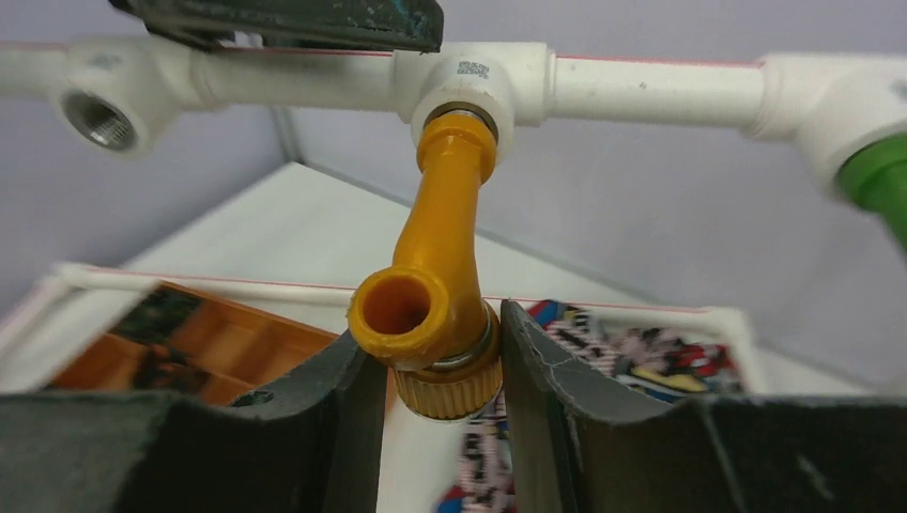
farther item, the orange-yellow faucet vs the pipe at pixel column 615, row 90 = the pipe
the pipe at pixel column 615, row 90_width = 2.3 centimetres
